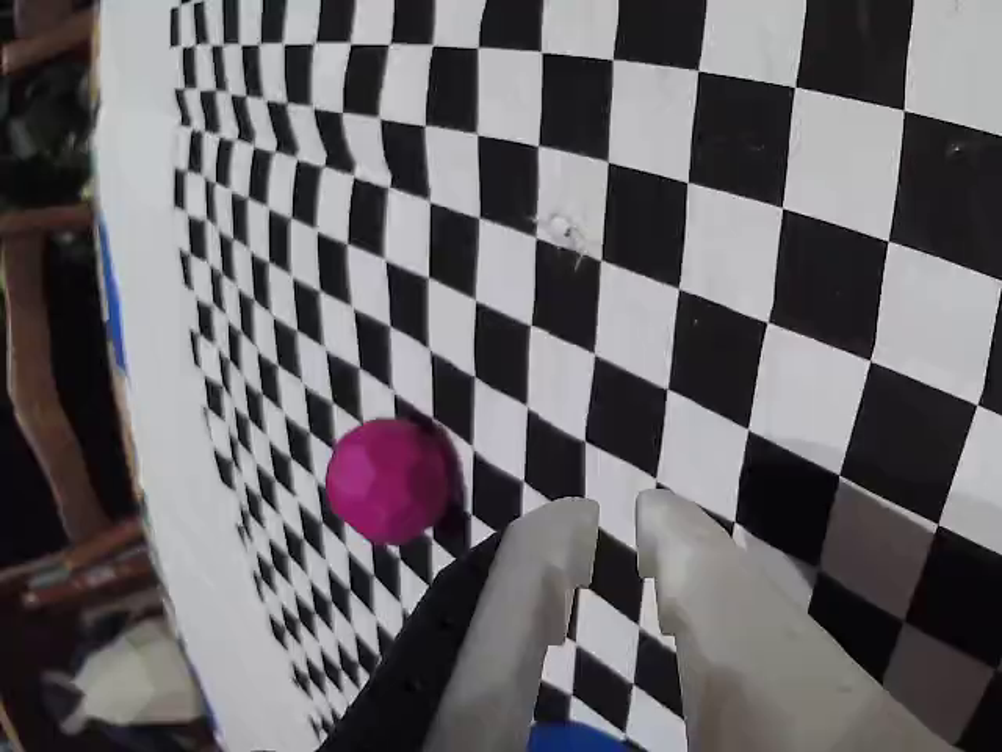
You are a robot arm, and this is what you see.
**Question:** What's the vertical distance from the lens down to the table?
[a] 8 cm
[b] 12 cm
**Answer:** [b]

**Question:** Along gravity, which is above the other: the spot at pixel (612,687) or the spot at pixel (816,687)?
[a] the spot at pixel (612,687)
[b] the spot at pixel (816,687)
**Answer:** [b]

